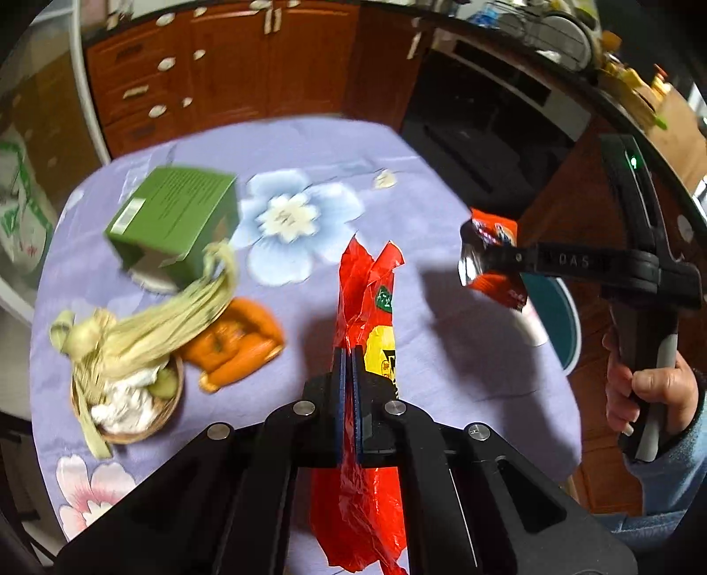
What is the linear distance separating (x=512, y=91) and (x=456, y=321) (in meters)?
0.673

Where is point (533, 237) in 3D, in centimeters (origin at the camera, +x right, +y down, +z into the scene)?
(50.2, -13.3, 59.2)

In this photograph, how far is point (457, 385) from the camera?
0.215 m

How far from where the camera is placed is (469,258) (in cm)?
20.5

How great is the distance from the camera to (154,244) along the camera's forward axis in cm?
16.6

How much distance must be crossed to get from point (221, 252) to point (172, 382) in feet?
0.329

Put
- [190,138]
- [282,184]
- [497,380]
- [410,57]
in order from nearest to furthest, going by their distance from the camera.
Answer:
[497,380] < [282,184] < [190,138] < [410,57]

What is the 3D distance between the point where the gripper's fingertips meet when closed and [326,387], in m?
0.040

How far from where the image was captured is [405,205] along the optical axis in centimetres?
32.2

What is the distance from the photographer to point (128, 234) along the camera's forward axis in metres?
0.164

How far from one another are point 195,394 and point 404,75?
1.132 metres

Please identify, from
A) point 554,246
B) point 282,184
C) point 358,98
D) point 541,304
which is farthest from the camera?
point 358,98

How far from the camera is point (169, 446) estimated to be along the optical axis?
14.9cm

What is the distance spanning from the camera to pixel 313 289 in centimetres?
24.3

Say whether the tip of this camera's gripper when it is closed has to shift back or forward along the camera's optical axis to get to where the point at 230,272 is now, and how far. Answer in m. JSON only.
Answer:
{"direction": "forward", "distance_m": 0.038}

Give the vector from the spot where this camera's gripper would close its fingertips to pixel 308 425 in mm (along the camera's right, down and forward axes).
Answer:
(-11, 7, -57)

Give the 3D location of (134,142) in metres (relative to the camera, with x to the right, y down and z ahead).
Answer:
(-1.016, -0.698, 0.869)

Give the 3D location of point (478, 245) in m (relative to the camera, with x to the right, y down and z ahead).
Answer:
(0.109, -0.034, 0.202)

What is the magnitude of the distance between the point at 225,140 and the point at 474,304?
0.413m

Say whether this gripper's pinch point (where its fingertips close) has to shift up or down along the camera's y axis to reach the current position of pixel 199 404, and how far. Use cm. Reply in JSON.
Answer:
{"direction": "down", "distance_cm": 5.6}

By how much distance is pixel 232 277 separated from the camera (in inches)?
6.70

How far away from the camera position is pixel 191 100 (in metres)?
0.874

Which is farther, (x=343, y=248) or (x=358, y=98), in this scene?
(x=358, y=98)

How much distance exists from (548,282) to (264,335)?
0.506 m

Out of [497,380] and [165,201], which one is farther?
[497,380]

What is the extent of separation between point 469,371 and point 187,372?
0.245 m
